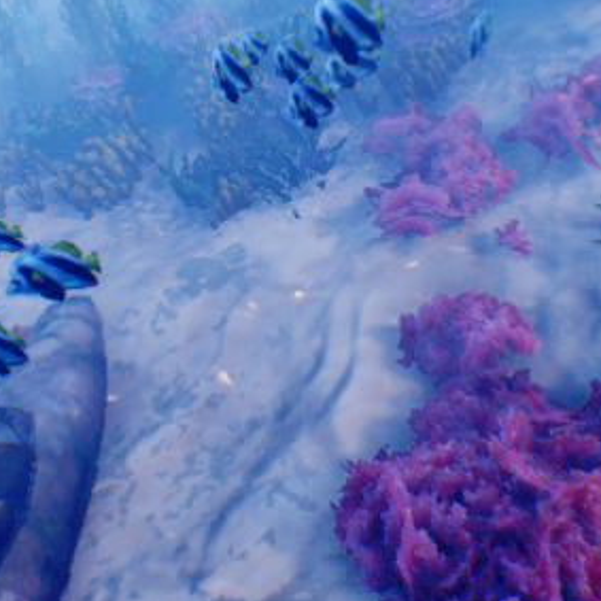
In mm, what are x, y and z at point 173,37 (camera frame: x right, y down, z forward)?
(-2678, -5531, 13389)

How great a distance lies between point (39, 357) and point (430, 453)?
4.61 m

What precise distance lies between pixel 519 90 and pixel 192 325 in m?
5.79

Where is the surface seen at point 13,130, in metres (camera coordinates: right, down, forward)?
(-6.02, -3.60, 13.51)

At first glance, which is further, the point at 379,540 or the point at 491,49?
the point at 491,49

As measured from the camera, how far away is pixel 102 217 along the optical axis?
36.7ft

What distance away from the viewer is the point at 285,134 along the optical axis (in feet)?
38.3

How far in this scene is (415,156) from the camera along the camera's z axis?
30.3 ft

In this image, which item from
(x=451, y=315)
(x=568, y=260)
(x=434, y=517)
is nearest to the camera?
(x=434, y=517)

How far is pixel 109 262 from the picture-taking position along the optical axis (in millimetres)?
10103

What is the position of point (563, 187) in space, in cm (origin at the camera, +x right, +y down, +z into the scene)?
(311, -140, 819)

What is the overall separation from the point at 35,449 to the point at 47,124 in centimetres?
886

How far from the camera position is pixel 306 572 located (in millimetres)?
5151

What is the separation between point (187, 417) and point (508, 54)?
7.49 meters

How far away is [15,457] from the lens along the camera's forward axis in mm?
6295

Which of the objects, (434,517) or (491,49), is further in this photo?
(491,49)

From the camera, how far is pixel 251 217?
10.1 metres

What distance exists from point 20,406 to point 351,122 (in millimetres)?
7060

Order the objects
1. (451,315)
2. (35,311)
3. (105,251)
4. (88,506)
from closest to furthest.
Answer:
1. (88,506)
2. (451,315)
3. (35,311)
4. (105,251)

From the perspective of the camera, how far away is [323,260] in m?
8.63

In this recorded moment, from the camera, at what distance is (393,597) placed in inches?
184

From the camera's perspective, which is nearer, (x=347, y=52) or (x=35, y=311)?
(x=347, y=52)

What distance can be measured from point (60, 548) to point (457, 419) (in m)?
3.41
